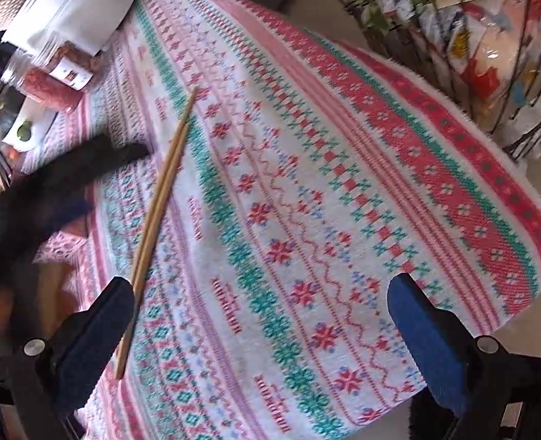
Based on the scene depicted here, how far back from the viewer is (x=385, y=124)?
172 mm

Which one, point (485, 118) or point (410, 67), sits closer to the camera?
point (485, 118)

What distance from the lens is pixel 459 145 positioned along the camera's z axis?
5.85 inches

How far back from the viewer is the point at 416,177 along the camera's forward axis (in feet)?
0.518

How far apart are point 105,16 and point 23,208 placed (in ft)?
1.493

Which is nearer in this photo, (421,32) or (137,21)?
(421,32)

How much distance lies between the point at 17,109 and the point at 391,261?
635 millimetres

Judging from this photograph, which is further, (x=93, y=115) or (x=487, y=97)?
(x=93, y=115)

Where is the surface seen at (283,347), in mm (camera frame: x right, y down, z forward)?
(8, 74, 174)

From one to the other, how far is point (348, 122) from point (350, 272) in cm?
8.9

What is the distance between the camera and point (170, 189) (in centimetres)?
26.1

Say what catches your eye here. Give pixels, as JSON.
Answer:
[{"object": "wire rack", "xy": [523, 22]}]

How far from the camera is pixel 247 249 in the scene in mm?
201

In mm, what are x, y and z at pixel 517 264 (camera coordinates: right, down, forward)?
(120, 25, 119)

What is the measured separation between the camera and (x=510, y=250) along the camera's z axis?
12.1 centimetres

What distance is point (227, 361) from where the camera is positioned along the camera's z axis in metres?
0.189

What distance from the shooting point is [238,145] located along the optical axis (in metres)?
0.230

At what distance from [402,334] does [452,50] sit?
195 mm
